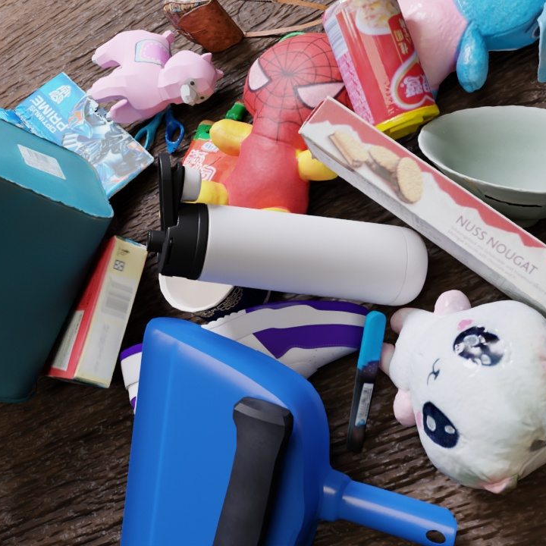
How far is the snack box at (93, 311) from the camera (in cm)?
71.7
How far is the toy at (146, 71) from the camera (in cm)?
80.6
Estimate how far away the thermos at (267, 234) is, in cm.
57.6
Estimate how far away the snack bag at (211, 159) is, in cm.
75.9
